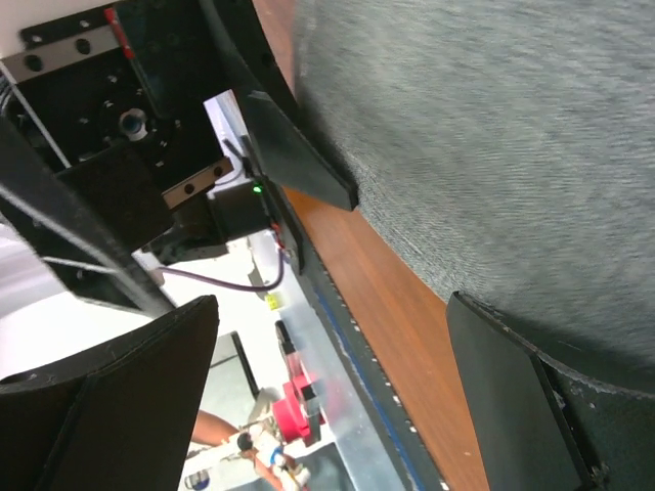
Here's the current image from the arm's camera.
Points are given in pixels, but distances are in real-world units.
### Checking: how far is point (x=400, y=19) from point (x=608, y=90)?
7.7 centimeters

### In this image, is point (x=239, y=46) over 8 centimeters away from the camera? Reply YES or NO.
YES

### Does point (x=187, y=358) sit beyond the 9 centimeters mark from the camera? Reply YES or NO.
YES

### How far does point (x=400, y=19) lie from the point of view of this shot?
13.3 centimeters

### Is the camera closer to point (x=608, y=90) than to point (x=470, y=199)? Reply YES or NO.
YES

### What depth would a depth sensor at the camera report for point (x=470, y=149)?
12.2 centimeters

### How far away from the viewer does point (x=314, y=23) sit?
18.8 centimeters

